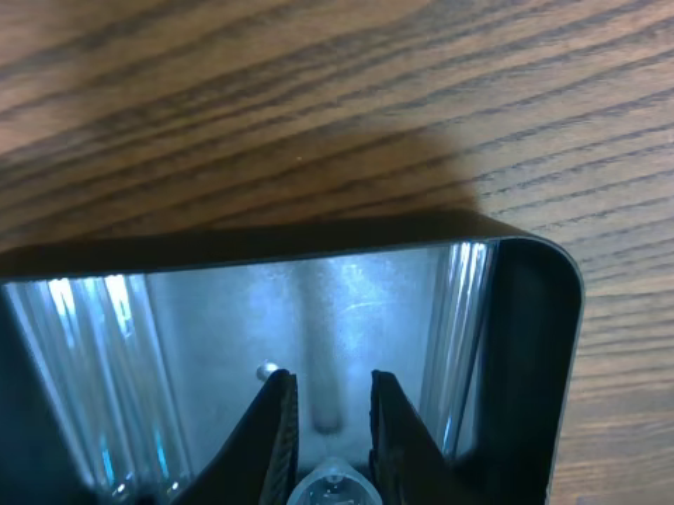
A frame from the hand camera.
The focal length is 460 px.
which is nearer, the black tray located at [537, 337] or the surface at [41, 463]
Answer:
The black tray located at [537, 337]
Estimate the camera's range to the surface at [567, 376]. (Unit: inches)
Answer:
Approximately 5.0 in
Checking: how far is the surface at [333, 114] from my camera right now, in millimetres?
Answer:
Approximately 136 mm
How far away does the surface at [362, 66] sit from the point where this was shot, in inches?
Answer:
Approximately 5.2 in
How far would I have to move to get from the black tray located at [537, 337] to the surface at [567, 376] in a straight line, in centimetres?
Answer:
Approximately 1.6 cm
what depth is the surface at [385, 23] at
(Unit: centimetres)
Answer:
Approximately 12.9 cm
